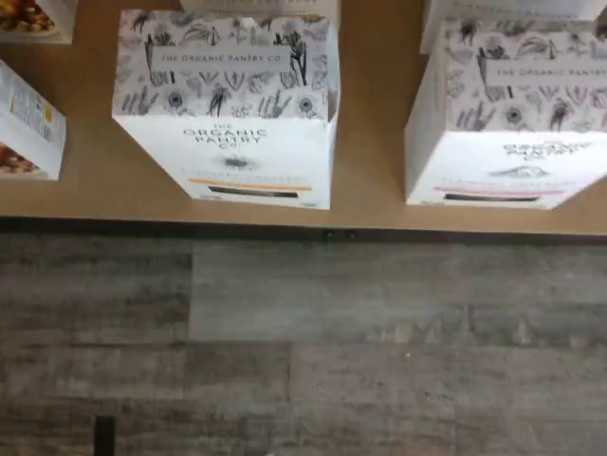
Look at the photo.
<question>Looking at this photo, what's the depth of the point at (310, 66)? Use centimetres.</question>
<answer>Roughly 30.6 cm</answer>
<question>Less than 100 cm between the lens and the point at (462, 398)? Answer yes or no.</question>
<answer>Yes</answer>
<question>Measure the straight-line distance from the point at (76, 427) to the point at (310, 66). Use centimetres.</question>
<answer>Roughly 40.7 cm</answer>
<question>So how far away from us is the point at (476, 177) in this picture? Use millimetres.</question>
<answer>Roughly 385 mm</answer>
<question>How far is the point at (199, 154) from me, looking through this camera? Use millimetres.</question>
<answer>Roughly 366 mm</answer>
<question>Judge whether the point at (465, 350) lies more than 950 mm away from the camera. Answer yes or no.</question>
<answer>No</answer>
